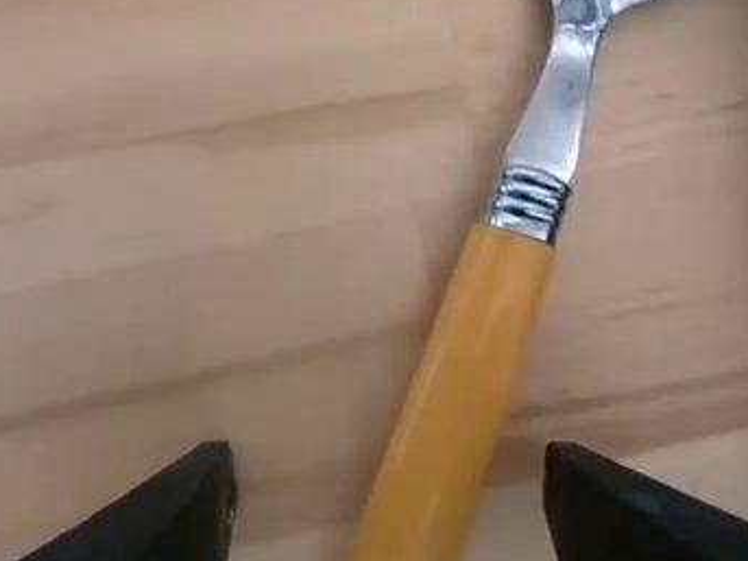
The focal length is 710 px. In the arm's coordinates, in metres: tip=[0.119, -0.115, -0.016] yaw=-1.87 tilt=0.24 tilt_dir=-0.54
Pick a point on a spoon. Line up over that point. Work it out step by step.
Spoon: pixel (478, 343)
Spot straight below the gripper: (399, 467)
Offset right in the picture ≈ 0.011 m
Offset up in the picture ≈ 0.019 m
Picture right, in the arm's axes = (cos(yaw), sin(yaw)) = (cos(-1.87), sin(-1.87)) = (-0.295, -0.956)
Picture up, in the arm's axes = (-sin(yaw), cos(yaw)) = (0.956, -0.295)
Move = offset right × picture right + offset up × picture up = 0.011 × (-0.295, -0.956) + 0.019 × (0.956, -0.295) = (0.015, -0.016) m
New position = tip + move = (0.119, -0.115) + (0.015, -0.016) = (0.134, -0.131) m
Distance to move = √(0.015² + (-0.016)²) = 0.022 m
Lined up before moving (within 0.02 m)? 0.022 ≥ 0.02, so no
